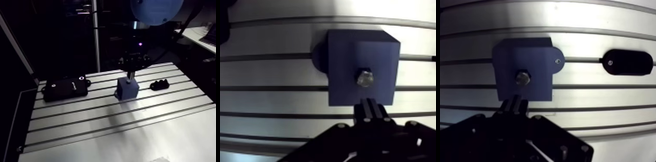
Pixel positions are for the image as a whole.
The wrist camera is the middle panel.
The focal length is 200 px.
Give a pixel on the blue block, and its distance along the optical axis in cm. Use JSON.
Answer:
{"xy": [342, 60], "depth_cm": 20.2}

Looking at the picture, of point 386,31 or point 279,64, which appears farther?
point 279,64

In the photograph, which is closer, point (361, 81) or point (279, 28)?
point (361, 81)

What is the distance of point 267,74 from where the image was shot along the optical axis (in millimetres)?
285

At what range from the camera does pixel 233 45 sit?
266 millimetres

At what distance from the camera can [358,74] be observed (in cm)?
20.1

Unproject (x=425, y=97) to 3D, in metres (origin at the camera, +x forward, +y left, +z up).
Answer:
(0.298, -0.159, -0.027)

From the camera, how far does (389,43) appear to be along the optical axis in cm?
19.3

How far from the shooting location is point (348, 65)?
203mm

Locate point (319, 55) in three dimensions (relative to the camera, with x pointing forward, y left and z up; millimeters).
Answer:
(261, 11, 34)

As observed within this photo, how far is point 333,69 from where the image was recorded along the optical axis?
0.674 feet

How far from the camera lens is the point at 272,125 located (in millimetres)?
323

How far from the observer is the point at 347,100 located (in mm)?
220

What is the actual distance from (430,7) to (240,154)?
40.8 cm

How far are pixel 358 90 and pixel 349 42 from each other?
54 mm

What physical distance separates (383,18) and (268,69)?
0.582ft

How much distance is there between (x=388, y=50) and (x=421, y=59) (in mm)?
113

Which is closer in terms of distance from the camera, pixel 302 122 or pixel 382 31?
pixel 382 31
